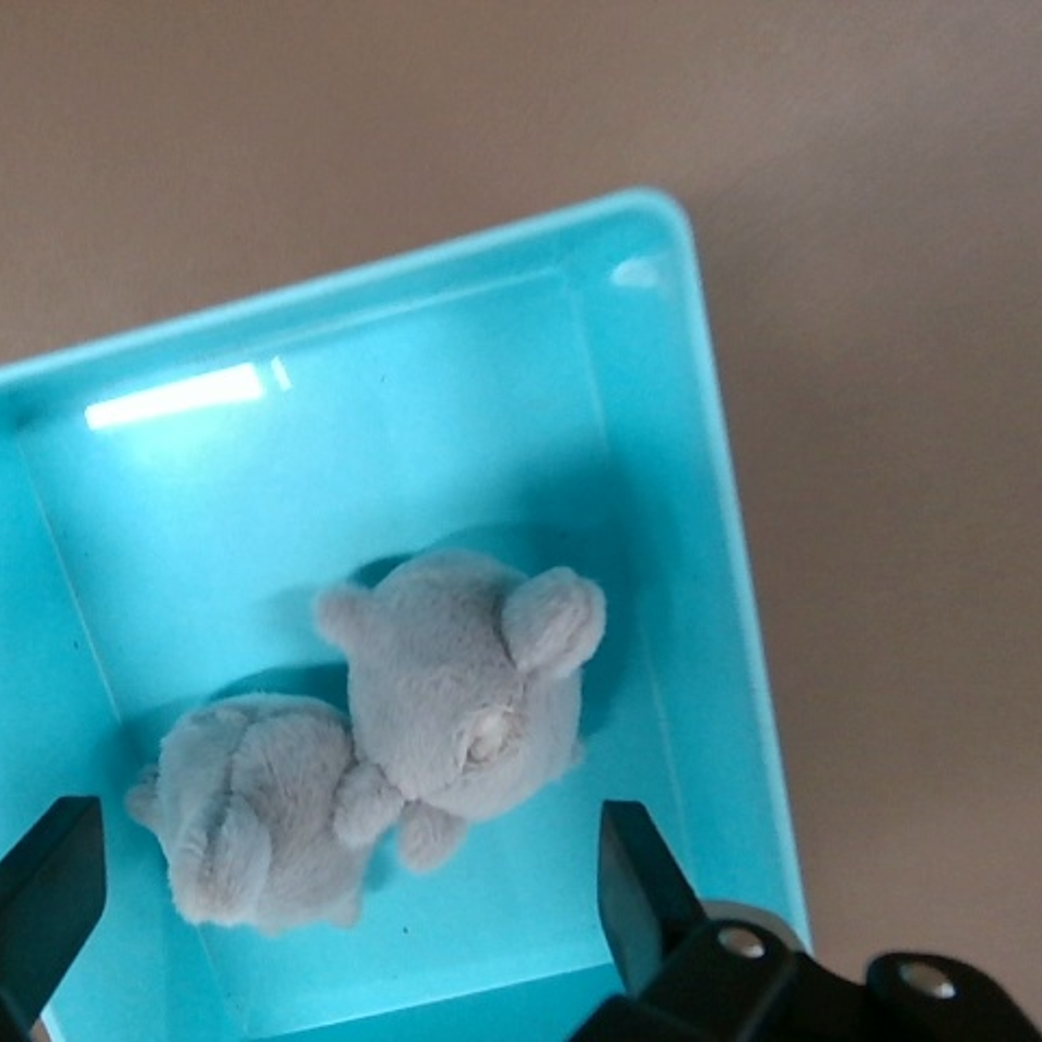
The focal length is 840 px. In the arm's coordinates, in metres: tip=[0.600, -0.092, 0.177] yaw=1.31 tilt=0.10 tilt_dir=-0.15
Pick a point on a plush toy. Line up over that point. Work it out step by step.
Plush toy: pixel (420, 717)
Going straight down, the gripper lands at: (369, 643)
Offset right in the picture ≈ 0.016 m
Offset up in the picture ≈ -0.020 m
Picture right, in the arm's axes = (cos(yaw), sin(yaw)) = (cos(1.31), sin(1.31)) = (0.258, 0.966)
Picture up, in the arm's axes = (-sin(yaw), cos(yaw)) = (-0.966, 0.258)
Move = offset right × picture right + offset up × picture up = 0.016 × (0.258, 0.966) + (-0.020) × (-0.966, 0.258) = (0.023, 0.010) m
New position = tip + move = (0.600, -0.092) + (0.023, 0.010) = (0.623, -0.082) m
Distance to move = √(0.023² + 0.010²) = 0.025 m
Already lined up (within 0.02 m)? 0.025 ≥ 0.02, so no
